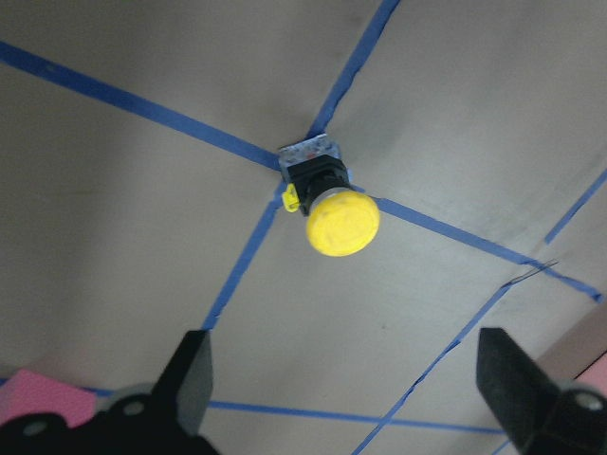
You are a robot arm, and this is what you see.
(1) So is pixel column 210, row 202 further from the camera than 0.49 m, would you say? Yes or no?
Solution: no
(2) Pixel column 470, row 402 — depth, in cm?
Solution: The camera is 46.8 cm from pixel column 470, row 402.
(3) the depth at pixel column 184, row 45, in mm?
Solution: It's about 232 mm away.
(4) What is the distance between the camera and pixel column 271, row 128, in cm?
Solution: That's 26.7 cm.
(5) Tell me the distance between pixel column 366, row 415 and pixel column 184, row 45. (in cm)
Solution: I get 37.1 cm.
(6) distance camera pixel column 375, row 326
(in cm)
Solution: Maybe 37.8 cm.
